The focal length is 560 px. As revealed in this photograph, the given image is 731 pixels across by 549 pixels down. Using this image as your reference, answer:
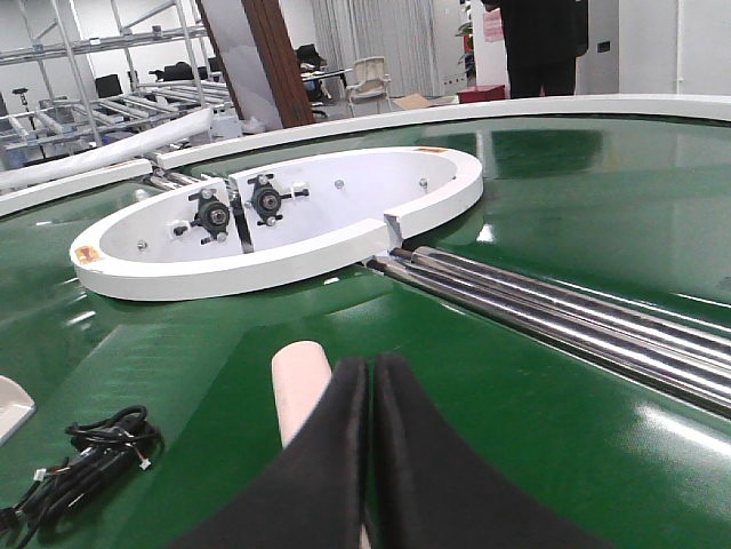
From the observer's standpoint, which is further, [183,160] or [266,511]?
[183,160]

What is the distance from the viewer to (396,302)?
22.50 inches

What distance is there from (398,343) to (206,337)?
199 mm

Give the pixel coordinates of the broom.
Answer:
[300,388]

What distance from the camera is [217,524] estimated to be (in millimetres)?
63

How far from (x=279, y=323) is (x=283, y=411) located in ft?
0.790

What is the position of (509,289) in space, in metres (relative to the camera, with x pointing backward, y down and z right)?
(-0.556, 0.033, 0.140)

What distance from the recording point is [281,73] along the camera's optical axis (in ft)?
6.926

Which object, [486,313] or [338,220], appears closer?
[486,313]

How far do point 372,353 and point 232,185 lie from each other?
74.9 cm

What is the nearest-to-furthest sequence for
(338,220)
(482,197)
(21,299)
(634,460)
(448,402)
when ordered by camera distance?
(634,460), (448,402), (21,299), (482,197), (338,220)

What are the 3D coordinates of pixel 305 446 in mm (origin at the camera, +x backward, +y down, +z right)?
(-82, 28, -9)

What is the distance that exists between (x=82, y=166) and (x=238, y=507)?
218.3 cm

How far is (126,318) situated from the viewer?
25.12 inches

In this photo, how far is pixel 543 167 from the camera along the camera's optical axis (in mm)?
988

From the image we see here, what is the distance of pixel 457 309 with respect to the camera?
1.753 ft

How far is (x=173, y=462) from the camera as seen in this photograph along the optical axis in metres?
0.394

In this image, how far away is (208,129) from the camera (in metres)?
2.049
